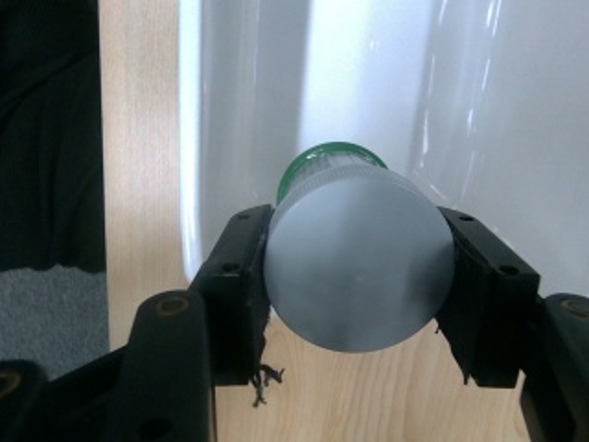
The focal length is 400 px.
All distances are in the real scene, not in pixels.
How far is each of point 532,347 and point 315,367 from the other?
26.6 cm

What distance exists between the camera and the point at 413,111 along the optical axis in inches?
10.37

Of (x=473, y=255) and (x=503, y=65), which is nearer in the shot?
(x=473, y=255)

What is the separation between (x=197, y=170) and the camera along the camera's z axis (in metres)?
0.269

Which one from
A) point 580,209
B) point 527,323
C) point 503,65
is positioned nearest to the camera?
point 527,323

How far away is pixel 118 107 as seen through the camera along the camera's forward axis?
25.6 centimetres

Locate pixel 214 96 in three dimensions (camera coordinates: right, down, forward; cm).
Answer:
(-5.1, -7.9, 25.7)

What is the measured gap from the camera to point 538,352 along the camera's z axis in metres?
0.069

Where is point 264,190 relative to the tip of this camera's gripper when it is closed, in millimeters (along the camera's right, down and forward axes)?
(-34, -27, 164)

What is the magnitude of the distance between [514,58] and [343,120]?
0.119 meters

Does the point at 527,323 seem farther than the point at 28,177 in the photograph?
No

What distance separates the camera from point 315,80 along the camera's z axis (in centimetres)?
25.5

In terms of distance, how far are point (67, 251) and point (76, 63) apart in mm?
145

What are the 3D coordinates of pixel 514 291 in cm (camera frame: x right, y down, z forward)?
(4.0, 1.3, 7.1)

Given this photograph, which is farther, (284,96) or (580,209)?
(580,209)

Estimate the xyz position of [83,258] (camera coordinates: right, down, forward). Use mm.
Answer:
(-171, 31, 331)

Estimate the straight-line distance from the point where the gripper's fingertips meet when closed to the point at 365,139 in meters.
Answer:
0.171

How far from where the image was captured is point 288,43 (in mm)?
249

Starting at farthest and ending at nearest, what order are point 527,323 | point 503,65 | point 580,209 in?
1. point 580,209
2. point 503,65
3. point 527,323

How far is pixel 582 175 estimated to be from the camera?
0.278 meters

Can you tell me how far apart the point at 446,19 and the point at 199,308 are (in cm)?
25.3

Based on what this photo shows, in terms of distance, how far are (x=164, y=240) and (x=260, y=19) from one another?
0.518 ft

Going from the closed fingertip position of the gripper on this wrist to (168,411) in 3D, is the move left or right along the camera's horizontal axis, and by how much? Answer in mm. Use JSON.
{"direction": "left", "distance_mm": 29}

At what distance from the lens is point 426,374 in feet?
1.068

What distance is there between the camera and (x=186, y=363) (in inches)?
2.28

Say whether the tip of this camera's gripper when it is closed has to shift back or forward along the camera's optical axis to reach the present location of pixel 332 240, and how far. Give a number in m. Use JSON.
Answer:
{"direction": "back", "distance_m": 0.030}

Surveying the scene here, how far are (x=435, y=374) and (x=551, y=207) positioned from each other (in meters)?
0.161
